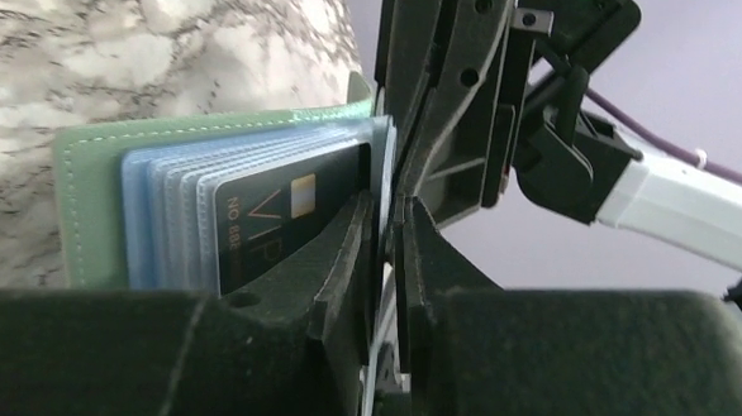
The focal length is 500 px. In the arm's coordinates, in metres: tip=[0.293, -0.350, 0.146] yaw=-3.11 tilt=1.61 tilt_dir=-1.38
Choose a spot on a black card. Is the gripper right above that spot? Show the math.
Black card: at (271, 210)
Spot straight below the gripper: (23, 272)
Offset right in the picture ≈ -0.027 m, ignoring height (the point only appears right of the landing spot because of the viewpoint)
Offset up in the picture ≈ -0.020 m, ignoring height (the point only appears above the landing spot because of the viewpoint)
Picture right, in the arm's axes = (cos(yaw), sin(yaw)) = (cos(-3.11), sin(-3.11)) = (-1.000, -0.032)
Picture up, in the arm's axes = (-sin(yaw), cos(yaw)) = (0.032, -1.000)
Move = offset right · picture right + offset up · picture up = -0.027 · (-1.000, -0.032) + (-0.020) · (0.032, -1.000) = (0.026, 0.021) m
Goal = tip + move = (0.293, -0.350) + (0.026, 0.021) = (0.319, -0.329) m
Length of the move = √(0.026² + 0.021²) = 0.033 m
Lined up (within 0.02 m)? 0.033 ≥ 0.02, so no
